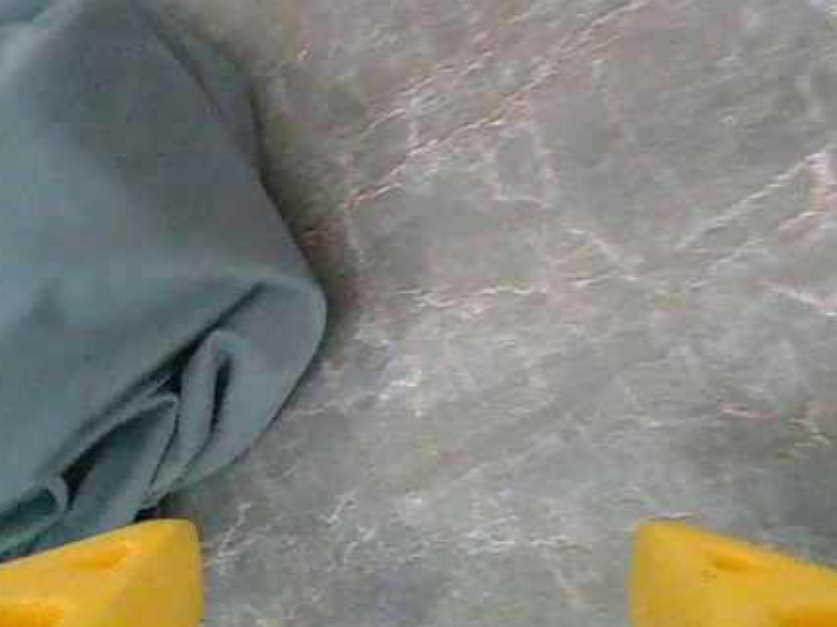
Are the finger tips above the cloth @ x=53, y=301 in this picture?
no

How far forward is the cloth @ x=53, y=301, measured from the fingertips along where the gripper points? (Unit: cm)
11 centimetres

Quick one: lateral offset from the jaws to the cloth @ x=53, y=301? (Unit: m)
0.10 metres left

